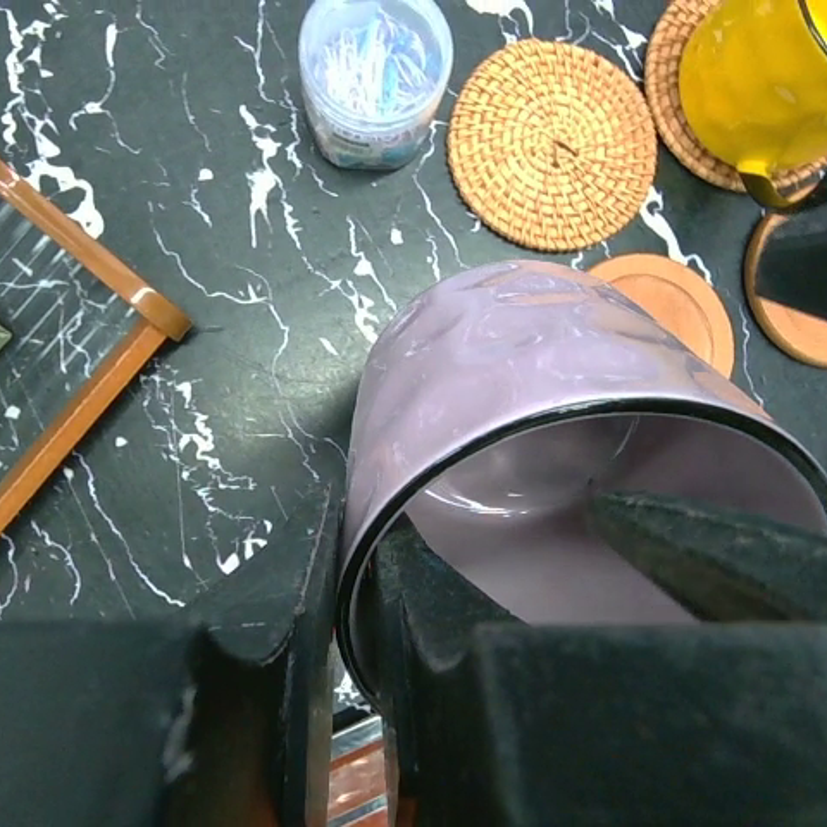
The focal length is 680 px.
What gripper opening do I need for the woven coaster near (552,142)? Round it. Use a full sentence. The width of the woven coaster near (552,142) is 10 centimetres.
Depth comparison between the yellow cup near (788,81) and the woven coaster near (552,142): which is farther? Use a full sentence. Ranking the yellow cup near (788,81) and the woven coaster near (552,142) by depth, the farther comes out as the woven coaster.
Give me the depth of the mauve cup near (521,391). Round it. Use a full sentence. Along the camera's viewing axis, the mauve cup near (521,391) is 11 centimetres out.
